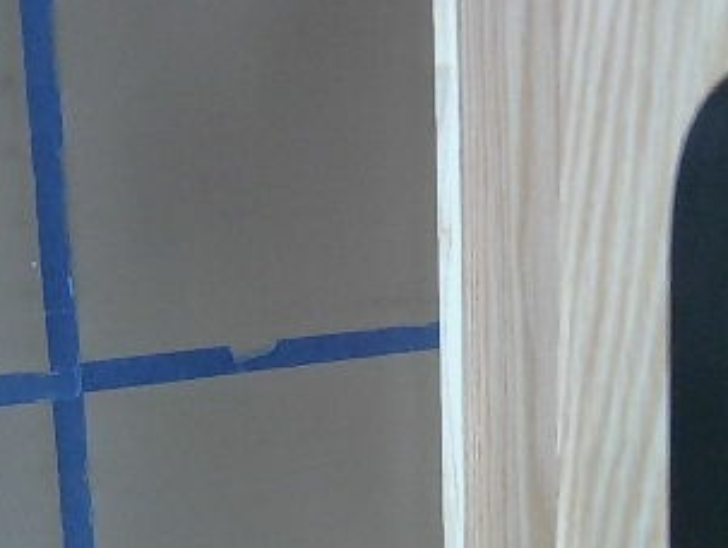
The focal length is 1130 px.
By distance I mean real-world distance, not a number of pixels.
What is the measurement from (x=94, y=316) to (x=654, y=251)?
0.202 meters

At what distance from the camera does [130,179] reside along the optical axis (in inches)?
13.77

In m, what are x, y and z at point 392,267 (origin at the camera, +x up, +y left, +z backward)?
(0.002, -0.010, -0.391)

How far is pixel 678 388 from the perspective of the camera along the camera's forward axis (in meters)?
0.144

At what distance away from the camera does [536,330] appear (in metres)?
0.339

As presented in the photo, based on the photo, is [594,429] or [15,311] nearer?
[594,429]

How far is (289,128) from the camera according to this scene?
1.208 feet

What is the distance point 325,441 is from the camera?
1.277ft

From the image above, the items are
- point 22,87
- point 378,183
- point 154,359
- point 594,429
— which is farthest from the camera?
point 378,183

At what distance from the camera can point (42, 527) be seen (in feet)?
1.159

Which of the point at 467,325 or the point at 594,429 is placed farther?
the point at 467,325

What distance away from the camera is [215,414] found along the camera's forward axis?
372mm

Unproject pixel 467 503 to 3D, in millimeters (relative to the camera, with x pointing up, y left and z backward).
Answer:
(-80, -36, -392)

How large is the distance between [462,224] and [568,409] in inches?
6.28

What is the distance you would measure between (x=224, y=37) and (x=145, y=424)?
0.414 feet

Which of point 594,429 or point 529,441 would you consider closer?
point 594,429

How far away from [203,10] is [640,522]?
0.216 m

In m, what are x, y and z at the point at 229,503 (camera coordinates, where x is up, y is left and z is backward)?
(-0.078, 0.046, -0.378)

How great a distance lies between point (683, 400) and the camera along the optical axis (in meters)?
0.144

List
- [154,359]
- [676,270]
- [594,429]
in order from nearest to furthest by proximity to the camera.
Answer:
[676,270], [594,429], [154,359]

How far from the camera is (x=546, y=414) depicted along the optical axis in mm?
339

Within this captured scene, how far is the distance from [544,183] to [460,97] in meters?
0.055
